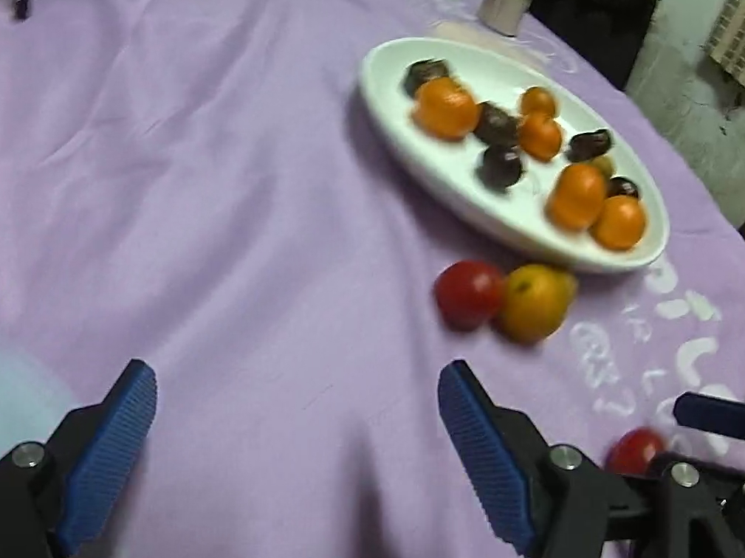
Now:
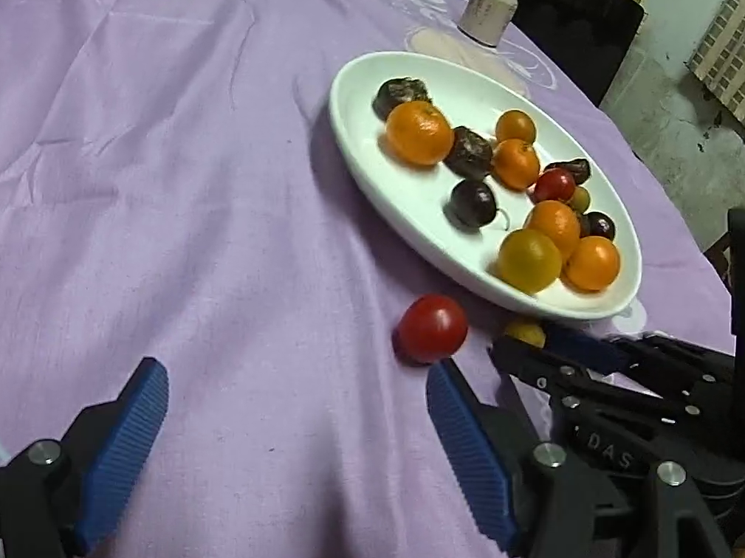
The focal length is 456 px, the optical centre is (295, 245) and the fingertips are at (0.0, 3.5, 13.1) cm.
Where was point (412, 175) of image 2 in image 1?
[443, 145]
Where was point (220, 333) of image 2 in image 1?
[269, 286]
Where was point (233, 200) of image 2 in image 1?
[279, 168]
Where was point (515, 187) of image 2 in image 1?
[541, 157]
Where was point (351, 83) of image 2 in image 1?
[380, 64]
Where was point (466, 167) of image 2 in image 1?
[493, 136]
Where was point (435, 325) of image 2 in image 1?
[471, 288]
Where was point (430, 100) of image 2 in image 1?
[454, 78]
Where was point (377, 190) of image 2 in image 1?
[411, 157]
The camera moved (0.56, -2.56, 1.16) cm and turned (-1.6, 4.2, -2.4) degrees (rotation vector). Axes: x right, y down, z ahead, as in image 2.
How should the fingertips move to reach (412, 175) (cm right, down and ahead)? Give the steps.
Same point in image 1: (443, 145)
Lens distortion: too large to triangulate
Depth ≈ 28.1 cm
Right of the camera ≈ 7.5 cm
Down from the camera ≈ -4.5 cm
Offset = (right, down, depth) − fingertips = (7.5, -4.5, 28.1) − (0.0, 3.5, 13.1) = (7.5, -8.0, 15.0) cm
Between the fingers? no
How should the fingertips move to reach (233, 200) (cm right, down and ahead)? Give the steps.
Same point in image 1: (279, 168)
Lens distortion: small
Corrected for the turn = (279, 168) rotated by (1.6, -4.2, 2.4) degrees = (249, 153)
Shift in y = 153 − 200 = -47 px
Pixels from centre = 153 − 245 = -92 px
Depth = (focal length × move down − pixels from centre × move ahead) / shift = (456 × (-2.56) − (-92) × 1.16) / (-47) = (-1167.36 − (-106.72)) / (-47) = -1060.64 / (-47) = 22.6 cm
Right of the camera = (x − centre x) × depth / focal length = (233 − 295) × 22.6 / 456 = -3.1 cm
Down from the camera = (y − centre y) × depth / focal length = (200 − 245) × 22.6 / 456 = -2.2 cm
Offset = (right, down, depth) − fingertips = (-3.1, -2.2, 22.6) − (0.0, 3.5, 13.1) = (-3.1, -5.7, 9.5) cm
Between the fingers? no
